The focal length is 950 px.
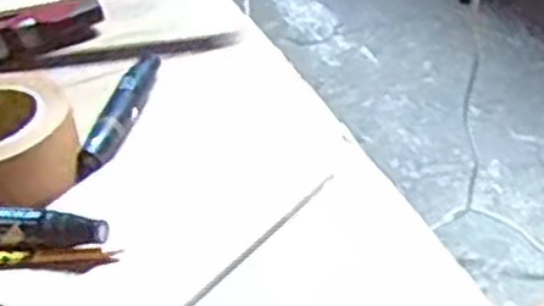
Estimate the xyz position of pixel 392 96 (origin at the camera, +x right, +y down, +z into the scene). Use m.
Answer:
(0.262, -0.123, 2.082)

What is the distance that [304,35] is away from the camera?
239.3cm

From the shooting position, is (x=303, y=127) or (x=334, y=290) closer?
(x=334, y=290)

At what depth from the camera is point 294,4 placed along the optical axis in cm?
253.6

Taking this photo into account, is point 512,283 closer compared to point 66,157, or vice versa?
point 66,157

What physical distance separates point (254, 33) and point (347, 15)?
1679mm

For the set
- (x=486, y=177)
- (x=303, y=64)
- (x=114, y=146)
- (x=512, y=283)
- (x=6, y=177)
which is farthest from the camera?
(x=303, y=64)

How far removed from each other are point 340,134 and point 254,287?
0.17m

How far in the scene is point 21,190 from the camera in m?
0.60

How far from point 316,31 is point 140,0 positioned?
5.258 feet

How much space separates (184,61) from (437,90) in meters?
1.39

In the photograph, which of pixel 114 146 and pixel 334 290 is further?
pixel 114 146

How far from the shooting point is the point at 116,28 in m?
0.81

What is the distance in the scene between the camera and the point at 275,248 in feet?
1.81

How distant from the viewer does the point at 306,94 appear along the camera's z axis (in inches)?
27.56

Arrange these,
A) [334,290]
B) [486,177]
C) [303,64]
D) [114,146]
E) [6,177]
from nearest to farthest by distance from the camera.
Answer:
[334,290] < [6,177] < [114,146] < [486,177] < [303,64]

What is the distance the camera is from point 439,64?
2162 millimetres

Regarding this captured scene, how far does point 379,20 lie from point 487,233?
0.86 metres

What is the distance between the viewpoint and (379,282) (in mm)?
510

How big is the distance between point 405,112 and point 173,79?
1336 mm

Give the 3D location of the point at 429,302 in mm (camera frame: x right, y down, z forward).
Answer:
(80, 76, 485)

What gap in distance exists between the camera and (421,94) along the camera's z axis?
6.787 ft

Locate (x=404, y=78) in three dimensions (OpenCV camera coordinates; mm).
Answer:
(297, -167, 2139)
